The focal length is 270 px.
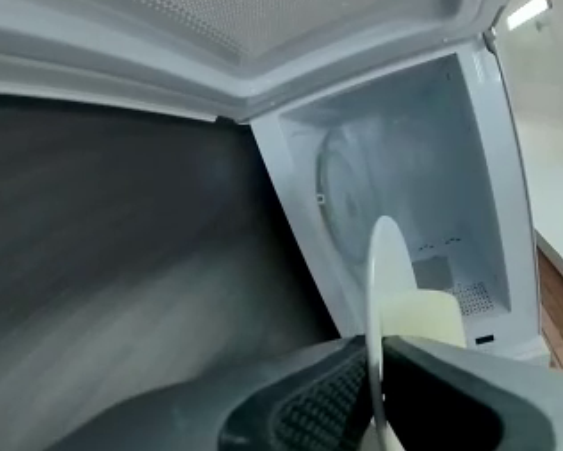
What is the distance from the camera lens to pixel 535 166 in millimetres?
1430

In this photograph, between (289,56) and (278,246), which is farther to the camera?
(278,246)

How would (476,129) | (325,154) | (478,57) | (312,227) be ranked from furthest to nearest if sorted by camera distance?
(325,154), (312,227), (476,129), (478,57)

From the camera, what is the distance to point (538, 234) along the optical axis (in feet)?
3.004

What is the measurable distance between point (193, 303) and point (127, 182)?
0.288ft

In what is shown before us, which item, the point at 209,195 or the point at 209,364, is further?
the point at 209,195

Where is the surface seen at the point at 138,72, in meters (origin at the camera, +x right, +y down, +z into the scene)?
(-0.081, -0.078, 0.134)

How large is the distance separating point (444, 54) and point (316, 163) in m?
0.184

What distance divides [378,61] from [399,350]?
20.5 centimetres

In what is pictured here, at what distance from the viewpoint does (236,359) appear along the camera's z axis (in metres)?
0.205

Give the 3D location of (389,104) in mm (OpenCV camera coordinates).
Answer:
(181, -218, 423)

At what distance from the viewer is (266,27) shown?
0.443ft

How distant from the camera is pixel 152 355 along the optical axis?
154 millimetres

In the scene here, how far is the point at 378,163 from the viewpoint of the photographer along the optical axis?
483 mm

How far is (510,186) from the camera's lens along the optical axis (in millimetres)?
181

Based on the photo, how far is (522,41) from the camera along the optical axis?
2360 millimetres

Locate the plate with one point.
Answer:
(385, 271)

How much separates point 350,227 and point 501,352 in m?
0.251
